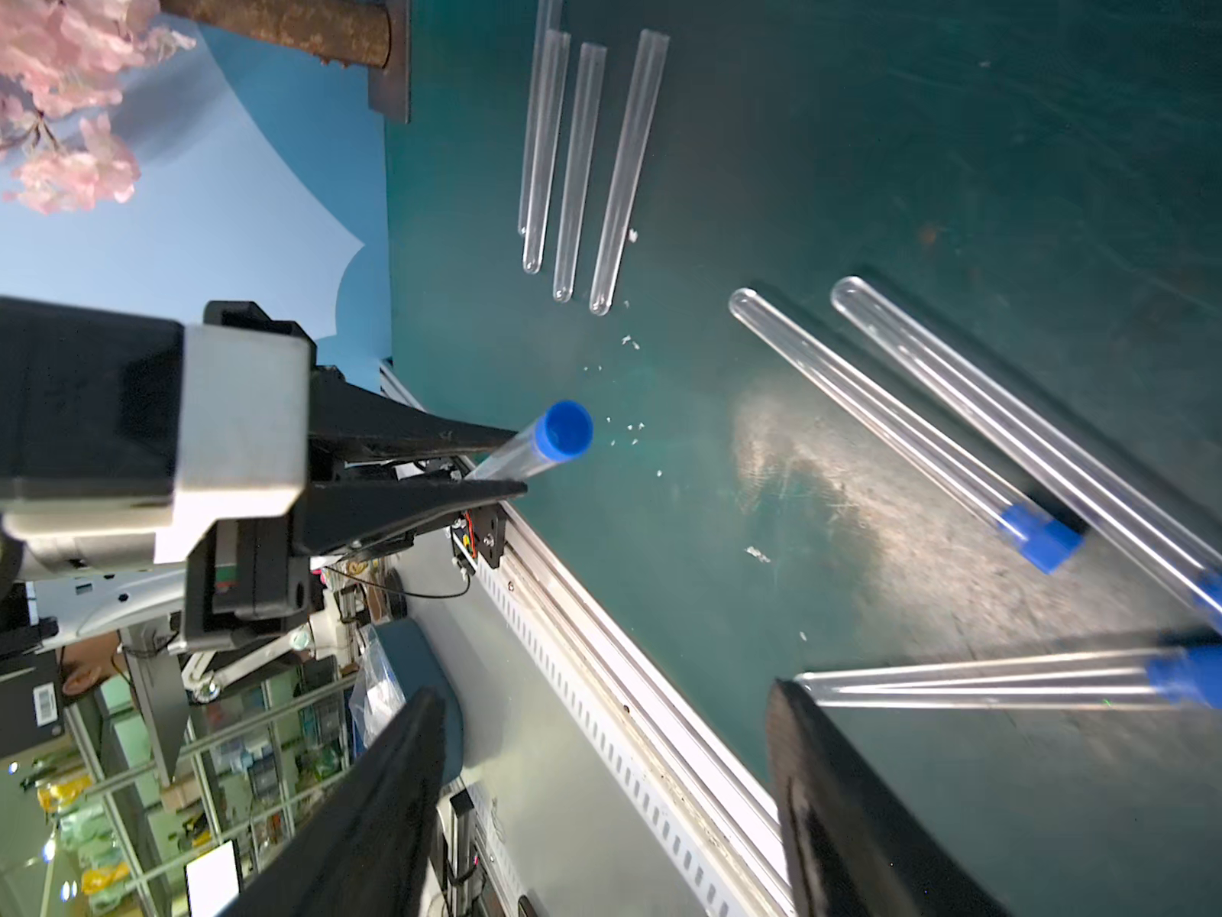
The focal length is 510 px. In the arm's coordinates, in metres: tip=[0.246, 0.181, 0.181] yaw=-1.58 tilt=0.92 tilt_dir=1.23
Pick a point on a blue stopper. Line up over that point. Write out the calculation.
Blue stopper: at (1177, 679)
Going straight down, the gripper lands at: (948, 509)
Offset right in the picture: about 0.065 m
Offset up in the picture: about -0.030 m
Picture right, in the arm's axes = (cos(yaw), sin(yaw)) = (cos(-1.58), sin(-1.58)) = (-0.009, -1.000)
Picture up, in the arm's axes = (-sin(yaw), cos(yaw)) = (1.000, -0.009)
Move = offset right * picture right + offset up * picture up = 0.065 * (-0.009, -1.000) + (-0.030) * (1.000, -0.009) = (-0.031, -0.065) m
Goal = tip + move = (0.246, 0.181) + (-0.031, -0.065) = (0.215, 0.116) m
Length of the move = sqrt((-0.031)^2 + (-0.065)^2) = 0.072 m
Already lined up (within 0.02 m)? 0.072 >= 0.02, so no
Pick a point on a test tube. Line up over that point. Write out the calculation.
Test tube: at (999, 504)
Going straight down, the gripper lands at: (948, 509)
Offset right in the picture: about 0.016 m
Offset up in the picture: about 0.006 m
Picture right, in the arm's axes = (cos(yaw), sin(yaw)) = (cos(-1.58), sin(-1.58)) = (-0.009, -1.000)
Picture up, in the arm's axes = (-sin(yaw), cos(yaw)) = (1.000, -0.009)
Move = offset right * picture right + offset up * picture up = 0.016 * (-0.009, -1.000) + 0.006 * (1.000, -0.009) = (0.006, -0.016) m
Goal = tip + move = (0.246, 0.181) + (0.006, -0.016) = (0.252, 0.165) m
Length of the move = sqrt(0.006^2 + (-0.016)^2) = 0.017 m
Already lined up (within 0.02 m)? 0.017 < 0.02, so yes
